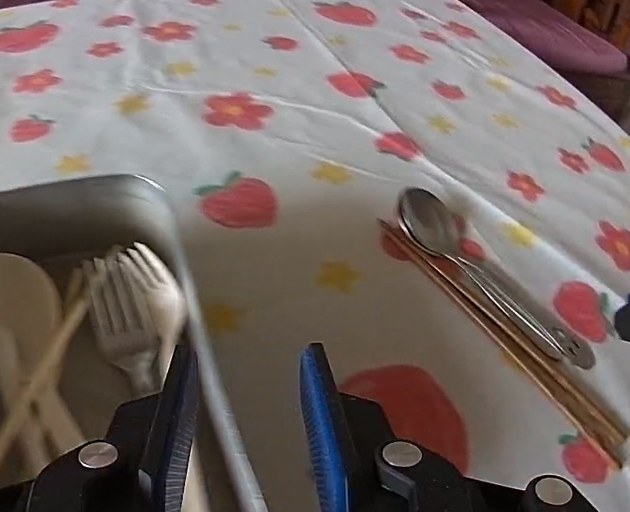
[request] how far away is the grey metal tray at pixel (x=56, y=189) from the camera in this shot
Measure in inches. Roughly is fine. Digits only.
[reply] 9
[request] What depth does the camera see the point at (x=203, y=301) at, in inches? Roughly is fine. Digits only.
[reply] 10
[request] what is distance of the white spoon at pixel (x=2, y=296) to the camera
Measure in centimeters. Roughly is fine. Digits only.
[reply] 21
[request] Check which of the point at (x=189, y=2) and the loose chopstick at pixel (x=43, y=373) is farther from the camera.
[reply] point at (x=189, y=2)
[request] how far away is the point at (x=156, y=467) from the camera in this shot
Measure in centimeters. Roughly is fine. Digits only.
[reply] 7
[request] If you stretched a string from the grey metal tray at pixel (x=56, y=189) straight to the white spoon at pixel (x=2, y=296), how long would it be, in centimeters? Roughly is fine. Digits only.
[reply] 6
